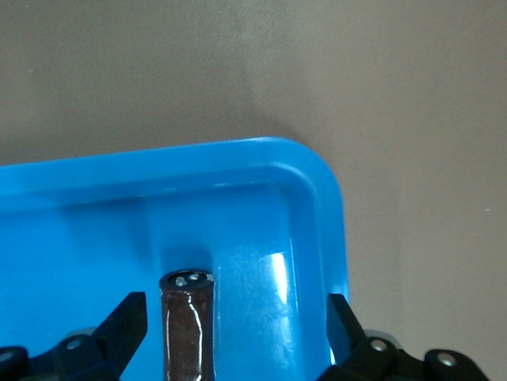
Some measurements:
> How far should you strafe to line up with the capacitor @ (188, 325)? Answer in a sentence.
To be in line with the capacitor @ (188, 325), the fingertips should slide 2.6 cm left.
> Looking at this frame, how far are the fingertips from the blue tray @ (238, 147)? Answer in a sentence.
The blue tray @ (238, 147) is located 8.6 cm from the end effector's fingertips.
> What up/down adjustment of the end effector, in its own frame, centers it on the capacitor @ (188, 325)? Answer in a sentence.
In the eye-in-hand camera, the up/down gap between the gripper's aim and the capacitor @ (188, 325) is 0.8 cm down.
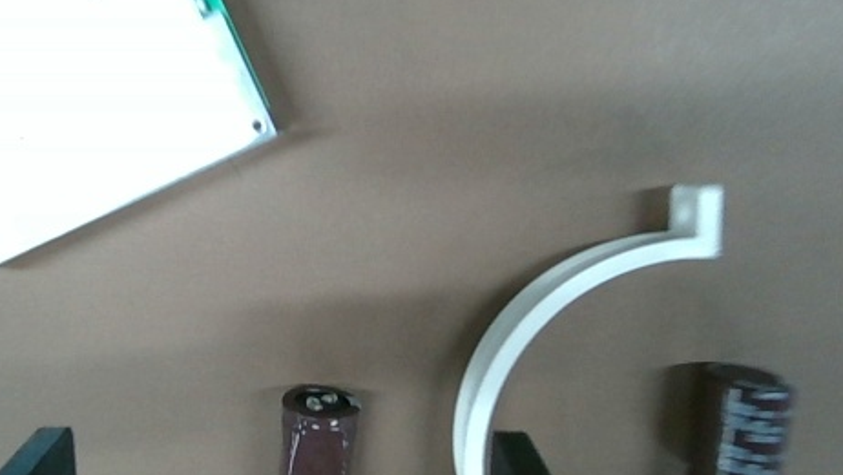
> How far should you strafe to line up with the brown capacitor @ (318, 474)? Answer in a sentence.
To be in line with the brown capacitor @ (318, 474), the fingertips should slide 0.7 cm right.
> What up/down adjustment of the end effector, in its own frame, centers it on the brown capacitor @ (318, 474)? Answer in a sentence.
In the eye-in-hand camera, the up/down gap between the gripper's aim and the brown capacitor @ (318, 474) is 4.8 cm down.
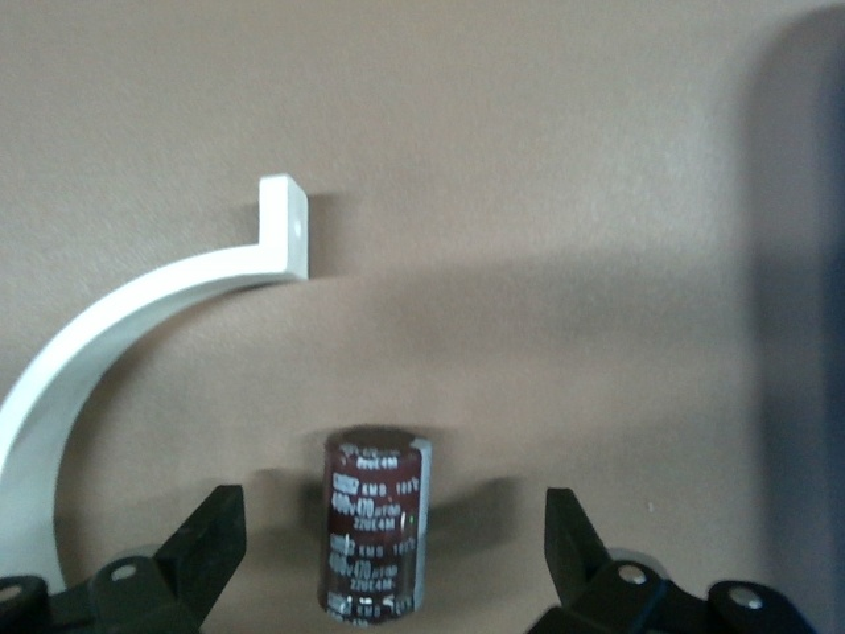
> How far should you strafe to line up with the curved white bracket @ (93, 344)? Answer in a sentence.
To be in line with the curved white bracket @ (93, 344), the fingertips should slide 7.7 cm left.
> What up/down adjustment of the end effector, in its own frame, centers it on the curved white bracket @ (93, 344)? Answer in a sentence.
In the eye-in-hand camera, the up/down gap between the gripper's aim and the curved white bracket @ (93, 344) is 5.9 cm up.
